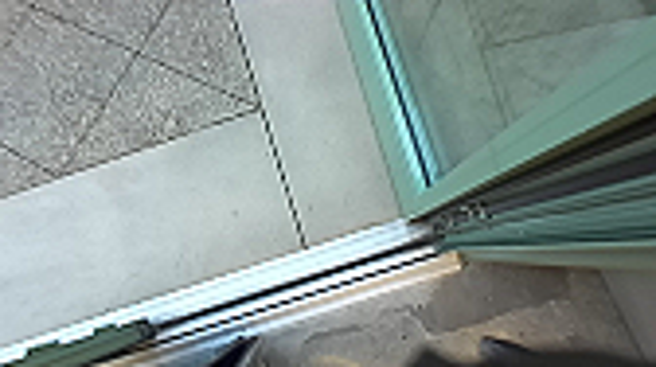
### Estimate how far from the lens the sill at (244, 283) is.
108.8 cm.

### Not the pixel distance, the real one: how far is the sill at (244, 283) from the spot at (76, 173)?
68.2 cm.

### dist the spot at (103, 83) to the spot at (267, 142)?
62.3 cm.

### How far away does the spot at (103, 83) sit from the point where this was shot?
122.0 cm.

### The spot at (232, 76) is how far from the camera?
119.0 cm.

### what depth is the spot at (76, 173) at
118.0 cm.

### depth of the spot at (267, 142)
114.1 cm.

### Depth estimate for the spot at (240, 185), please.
112.8 cm.

